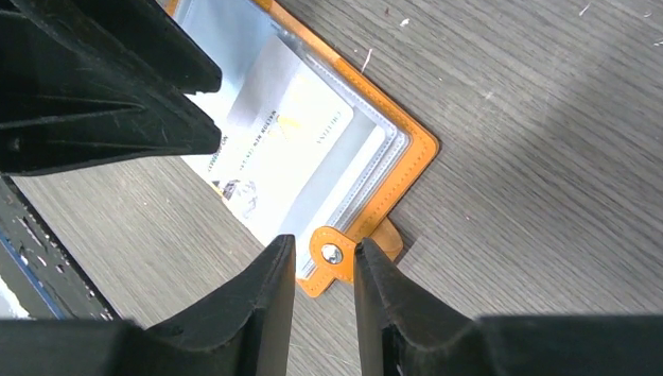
Query: Camera-to-surface at (x=652, y=146) range?
(A) 9.1 centimeters
(B) 14.6 centimeters
Result: B
Query: depth from camera for the surface at (x=88, y=256)
(A) 35.2 centimeters
(B) 17.9 centimeters
Result: A
Query: What's the depth of the surface at (x=60, y=161) in this frame?
(A) 4.5 centimeters
(B) 8.7 centimeters
(C) 16.7 centimeters
Result: C
